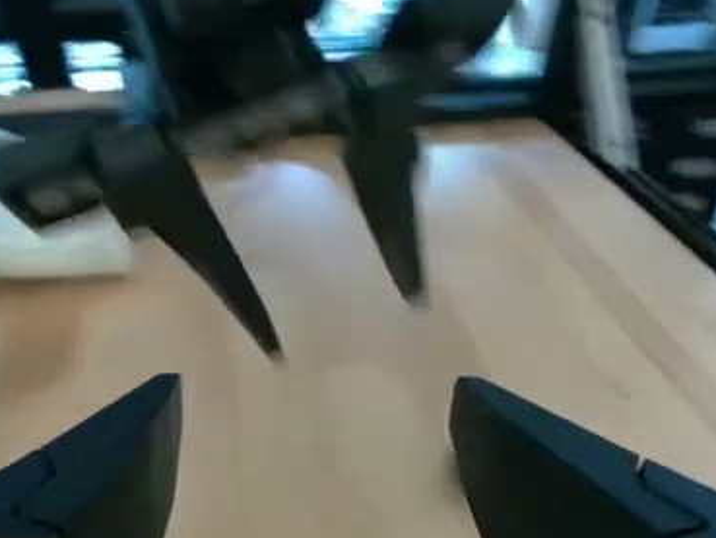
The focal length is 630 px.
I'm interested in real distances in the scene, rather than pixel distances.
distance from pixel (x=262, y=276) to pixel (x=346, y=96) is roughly 207 mm
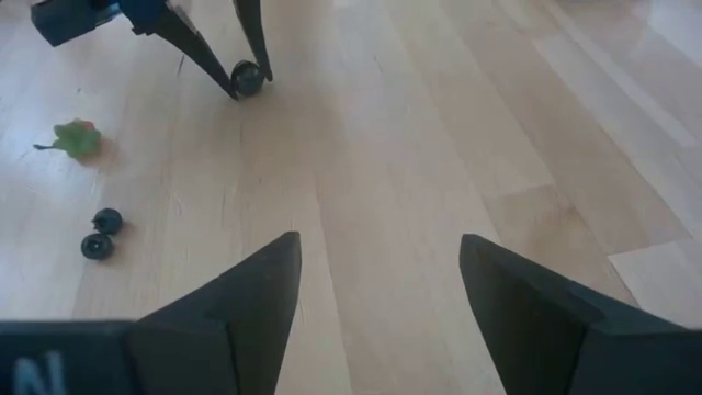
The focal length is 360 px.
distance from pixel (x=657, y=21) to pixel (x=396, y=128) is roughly 236 mm
